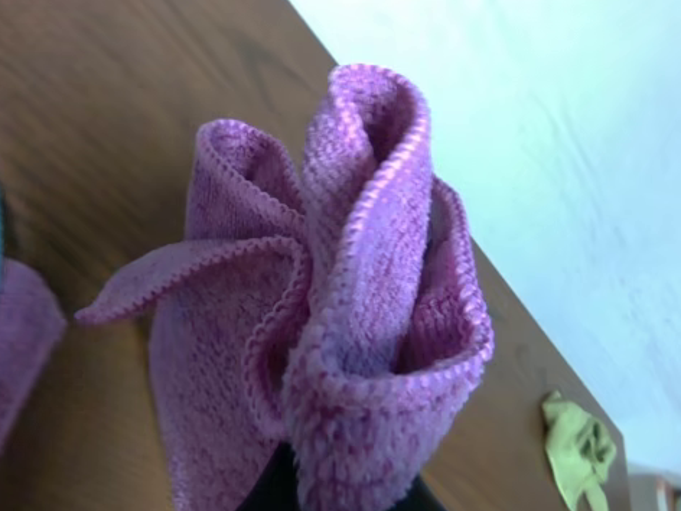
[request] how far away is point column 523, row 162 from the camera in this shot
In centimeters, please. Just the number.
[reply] 57
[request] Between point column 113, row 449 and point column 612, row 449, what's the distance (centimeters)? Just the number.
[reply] 73
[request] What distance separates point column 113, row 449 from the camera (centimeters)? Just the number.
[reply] 23
